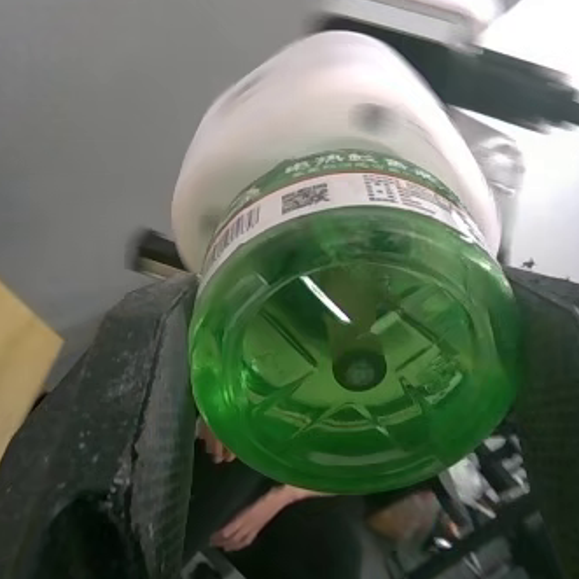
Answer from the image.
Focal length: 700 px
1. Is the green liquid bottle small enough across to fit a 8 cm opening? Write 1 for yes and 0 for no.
1
